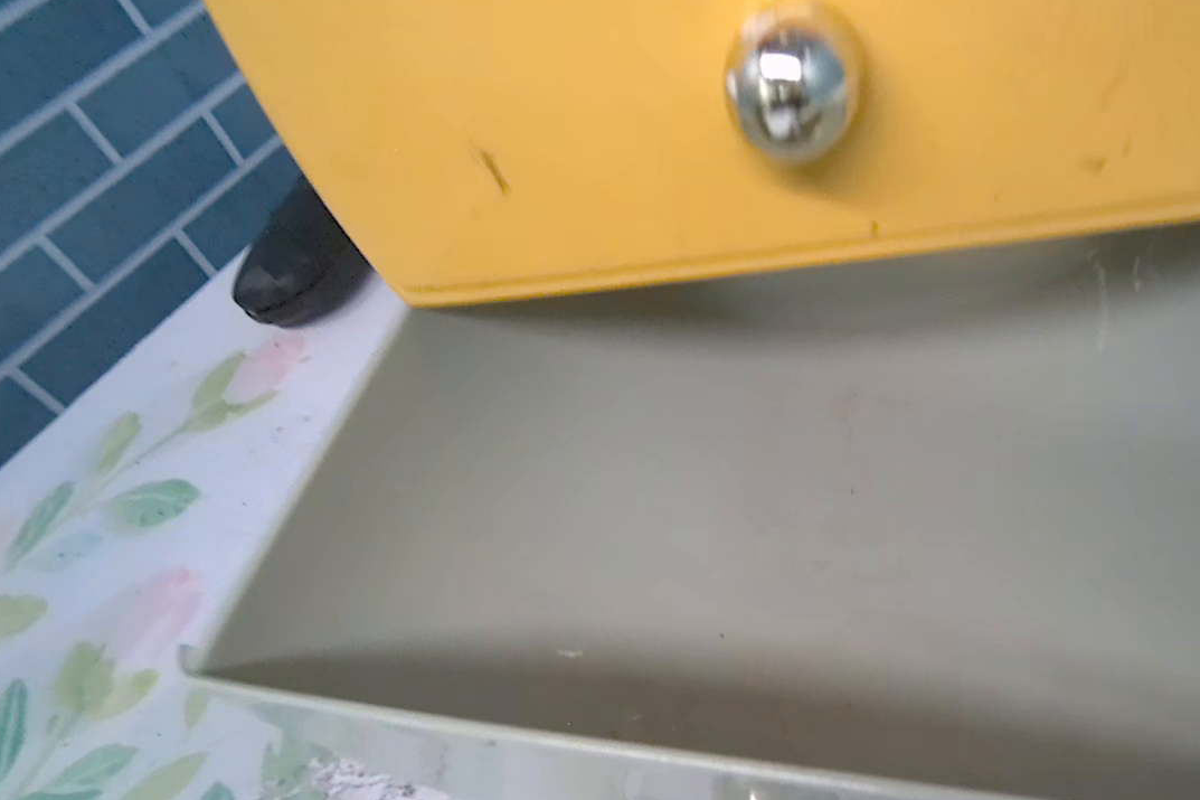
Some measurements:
the brass knob seen at 795,73 how wide
Measure in centimeters. Format: JSON
Answer: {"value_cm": 2.3}
